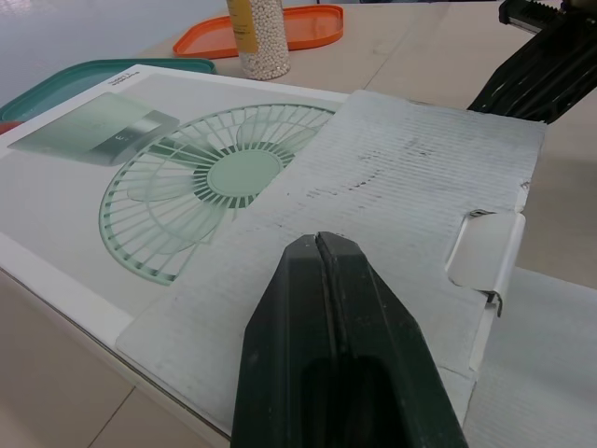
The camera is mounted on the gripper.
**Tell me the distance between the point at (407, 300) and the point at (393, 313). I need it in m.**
~0.03m

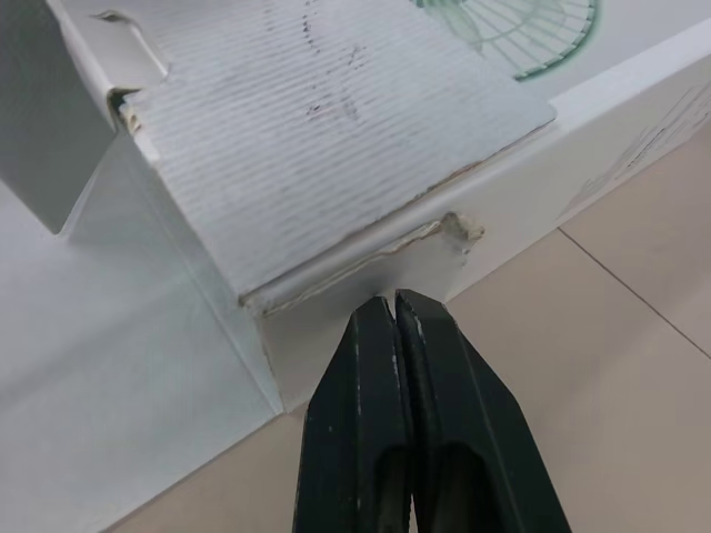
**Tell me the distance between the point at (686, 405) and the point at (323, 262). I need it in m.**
~0.15m

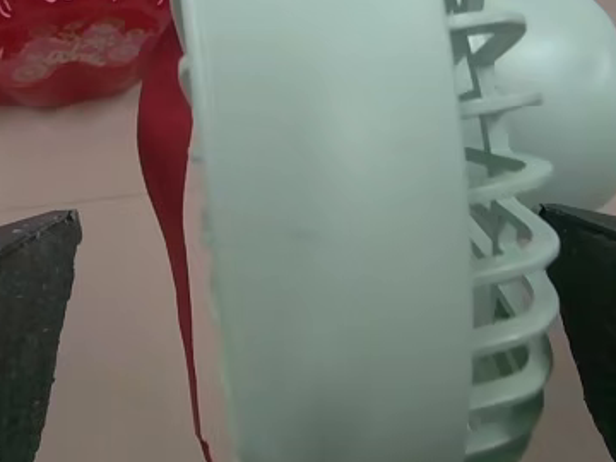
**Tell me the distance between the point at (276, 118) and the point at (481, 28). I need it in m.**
~0.03m

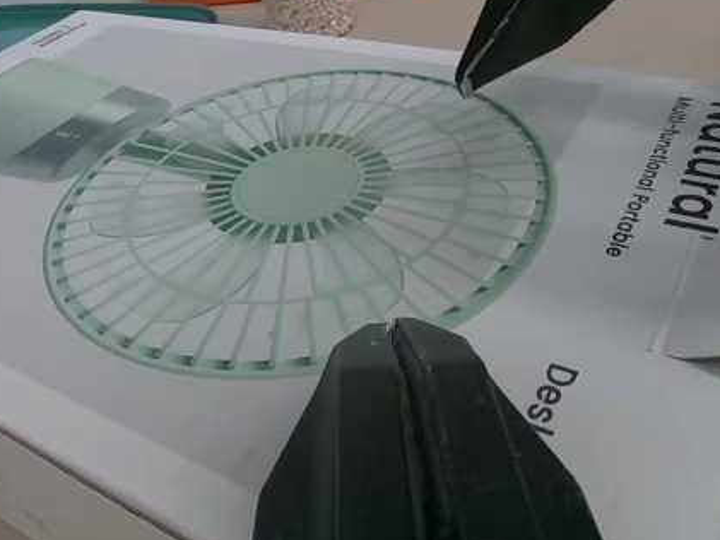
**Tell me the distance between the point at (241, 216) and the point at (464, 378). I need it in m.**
~0.08m

